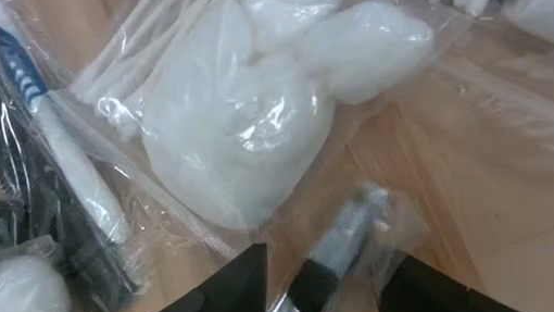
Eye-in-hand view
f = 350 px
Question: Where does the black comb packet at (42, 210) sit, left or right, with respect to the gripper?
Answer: Left

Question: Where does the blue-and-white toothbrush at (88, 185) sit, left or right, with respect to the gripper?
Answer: Left

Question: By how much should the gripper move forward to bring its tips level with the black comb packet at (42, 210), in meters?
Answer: 0.035 m

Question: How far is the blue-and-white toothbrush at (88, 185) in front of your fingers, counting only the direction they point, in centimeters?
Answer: 2.7 cm

